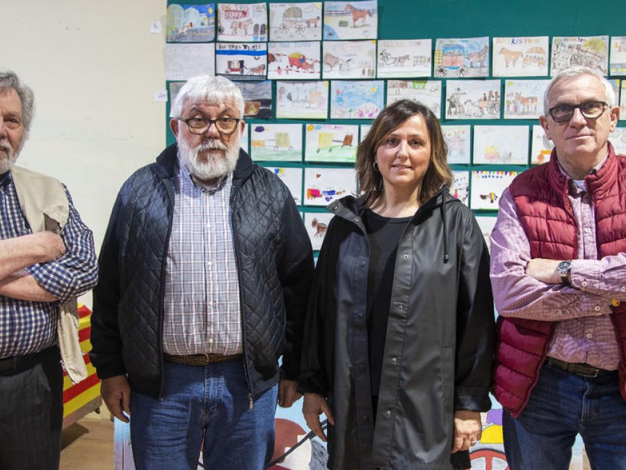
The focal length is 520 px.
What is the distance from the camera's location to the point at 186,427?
5.45ft

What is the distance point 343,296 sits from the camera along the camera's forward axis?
1619mm

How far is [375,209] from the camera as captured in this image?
176 cm

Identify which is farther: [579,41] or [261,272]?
[579,41]

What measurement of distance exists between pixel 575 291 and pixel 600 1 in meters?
2.41

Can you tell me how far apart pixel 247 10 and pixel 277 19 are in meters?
0.20

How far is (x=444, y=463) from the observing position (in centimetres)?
154

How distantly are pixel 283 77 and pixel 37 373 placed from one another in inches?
90.8

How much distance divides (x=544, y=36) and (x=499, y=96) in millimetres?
422

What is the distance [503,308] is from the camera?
1561mm

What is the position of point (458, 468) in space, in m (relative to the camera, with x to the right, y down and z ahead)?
(0.44, 0.71, 1.61)

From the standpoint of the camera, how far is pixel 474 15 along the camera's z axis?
3.16 m

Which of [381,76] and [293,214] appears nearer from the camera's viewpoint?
[293,214]

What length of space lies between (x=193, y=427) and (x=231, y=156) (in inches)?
35.6

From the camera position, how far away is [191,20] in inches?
129

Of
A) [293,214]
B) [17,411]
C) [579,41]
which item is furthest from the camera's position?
[579,41]

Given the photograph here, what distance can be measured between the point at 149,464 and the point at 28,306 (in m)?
0.64

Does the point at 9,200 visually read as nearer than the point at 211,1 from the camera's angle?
Yes

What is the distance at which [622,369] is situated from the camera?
1.46 m

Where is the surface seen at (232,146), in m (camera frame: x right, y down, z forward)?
(-0.28, -0.30, 1.77)

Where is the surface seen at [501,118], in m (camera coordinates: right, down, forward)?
(1.13, -0.70, 3.18)

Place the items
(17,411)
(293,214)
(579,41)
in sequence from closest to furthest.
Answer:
(17,411)
(293,214)
(579,41)

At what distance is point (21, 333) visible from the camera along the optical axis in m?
1.50
